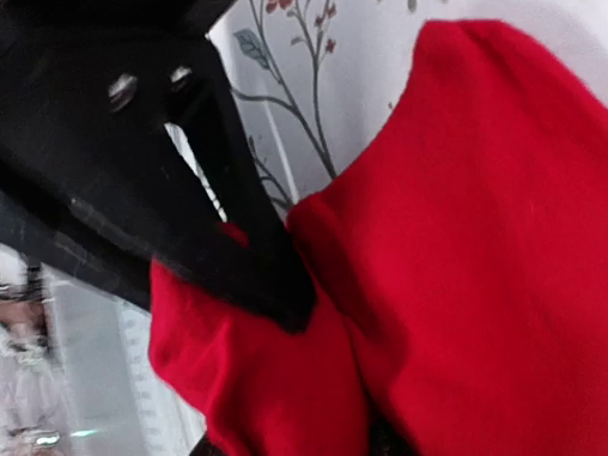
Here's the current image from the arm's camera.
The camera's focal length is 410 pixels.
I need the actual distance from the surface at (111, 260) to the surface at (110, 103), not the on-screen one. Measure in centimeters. about 3.4 cm
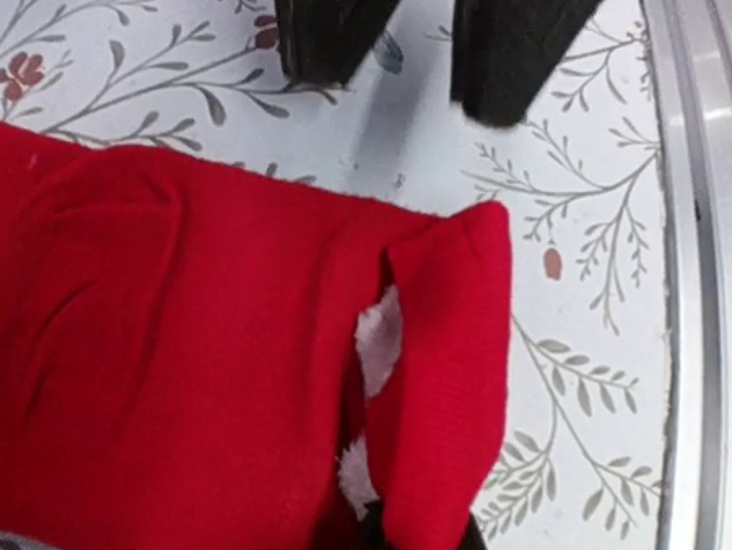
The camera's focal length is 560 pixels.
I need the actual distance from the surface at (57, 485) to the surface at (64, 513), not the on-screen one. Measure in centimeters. about 0.5 cm
